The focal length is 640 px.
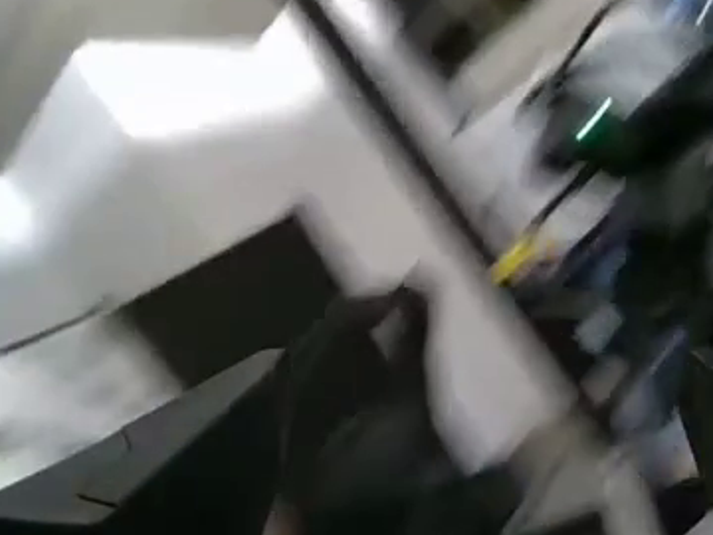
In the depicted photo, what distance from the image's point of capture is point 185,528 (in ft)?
0.237

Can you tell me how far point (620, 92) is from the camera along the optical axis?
15.15 inches

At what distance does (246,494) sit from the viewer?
3.50 inches

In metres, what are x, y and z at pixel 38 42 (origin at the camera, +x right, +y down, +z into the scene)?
(-1.037, -0.741, 2.233)

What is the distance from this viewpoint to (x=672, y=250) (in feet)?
1.184

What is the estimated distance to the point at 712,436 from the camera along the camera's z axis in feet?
0.293

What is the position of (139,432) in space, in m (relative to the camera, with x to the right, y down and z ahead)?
(-0.025, 0.019, 0.077)

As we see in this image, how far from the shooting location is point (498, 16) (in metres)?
1.708

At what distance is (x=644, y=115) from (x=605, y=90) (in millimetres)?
30

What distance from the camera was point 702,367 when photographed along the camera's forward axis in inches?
3.79

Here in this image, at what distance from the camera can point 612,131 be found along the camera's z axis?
1.241 feet

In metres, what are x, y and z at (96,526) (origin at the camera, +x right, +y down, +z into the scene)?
(-0.022, 0.022, 0.058)

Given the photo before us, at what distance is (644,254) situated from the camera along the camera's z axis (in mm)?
370
